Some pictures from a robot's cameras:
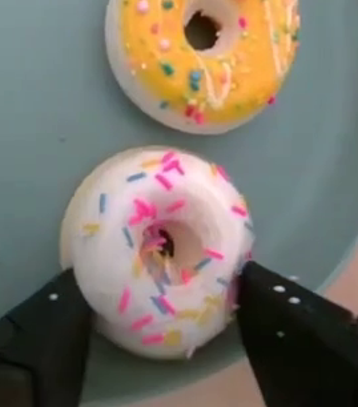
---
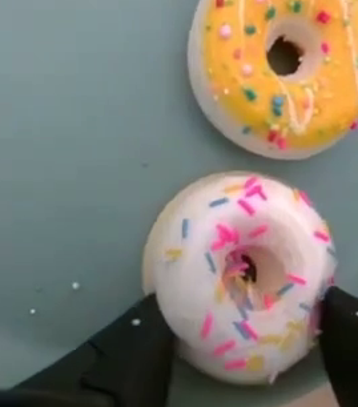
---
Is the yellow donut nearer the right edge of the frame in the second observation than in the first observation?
yes

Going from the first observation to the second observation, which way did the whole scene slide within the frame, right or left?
right

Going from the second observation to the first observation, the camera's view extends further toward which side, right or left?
right

